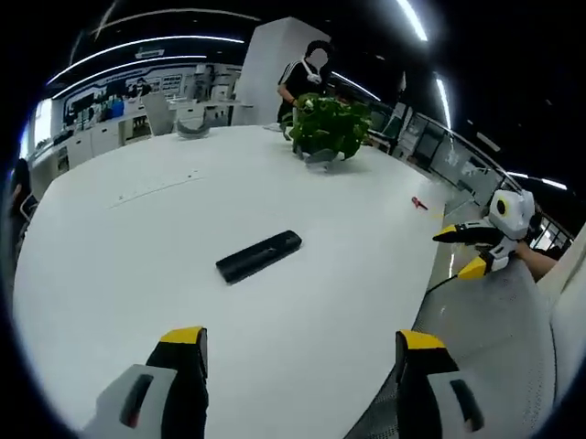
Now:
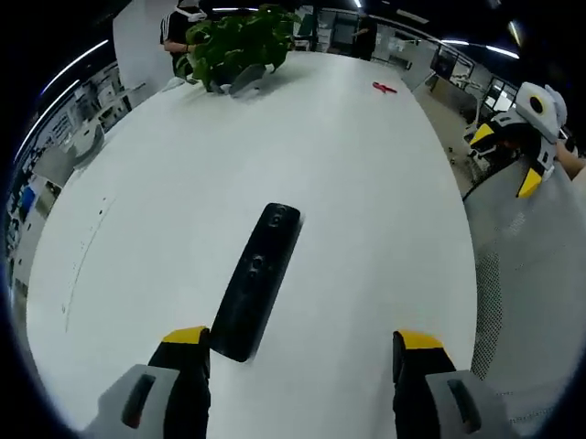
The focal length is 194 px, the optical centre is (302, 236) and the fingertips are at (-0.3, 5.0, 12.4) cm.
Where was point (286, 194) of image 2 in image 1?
[304, 231]
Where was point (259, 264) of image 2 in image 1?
[269, 252]
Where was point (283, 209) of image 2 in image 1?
[295, 236]
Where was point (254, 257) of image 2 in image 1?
[269, 248]
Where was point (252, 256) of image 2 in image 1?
[265, 246]
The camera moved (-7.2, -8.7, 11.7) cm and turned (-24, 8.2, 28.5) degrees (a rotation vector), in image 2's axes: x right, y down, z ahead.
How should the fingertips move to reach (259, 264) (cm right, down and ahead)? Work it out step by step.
Match in image 1: (269, 252)
Lens distortion: small
With the camera's turn undone = (269, 252) rotated by (24, -8.2, -28.5) degrees = (230, 193)
Parallax in y = 193 - 264 = -71 px
Pixels from centre = 193 - 236 = -43 px
Depth = (focal length * move down - pixels from centre * move ahead) / parallax = (194 * (-8.7) - (-43) * 11.7) / (-71) = (-1687.8 - (-503.1)) / (-71) = -1184.7 / (-71) = 16.7 cm
Right of the camera ~ -3.9 cm
Down from the camera ~ 2.6 cm
Offset = (right, down, depth) - fingertips = (-3.9, 2.6, 16.7) - (-0.3, 5.0, 12.4) = (-3.6, -2.4, 4.3) cm
Between the fingers? no
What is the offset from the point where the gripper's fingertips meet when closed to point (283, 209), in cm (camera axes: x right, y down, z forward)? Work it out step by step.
Match in image 1: (295, 236)
Lens distortion: small
With the camera's turn undone = (295, 236) rotated by (24, -8.2, -28.5) degrees = (245, 164)
Parallax in y = 164 - 209 = -45 px
Pixels from centre = 164 - 236 = -72 px
Depth = (focal length * move down - pixels from centre * move ahead) / parallax = (194 * (-8.7) - (-72) * 11.7) / (-45) = (-1687.8 - (-842.4)) / (-45) = -845.4 / (-45) = 18.8 cm
Right of the camera = (x - centre x) * depth / focal length = (283 - 302) * 18.8 / 194 = -1.8 cm
Down from the camera = (y - centre y) * depth / focal length = (209 - 236) * 18.8 / 194 = -2.6 cm
Offset = (right, down, depth) - fingertips = (-1.8, -2.6, 18.8) - (-0.3, 5.0, 12.4) = (-1.5, -7.6, 6.4) cm
Between the fingers? no
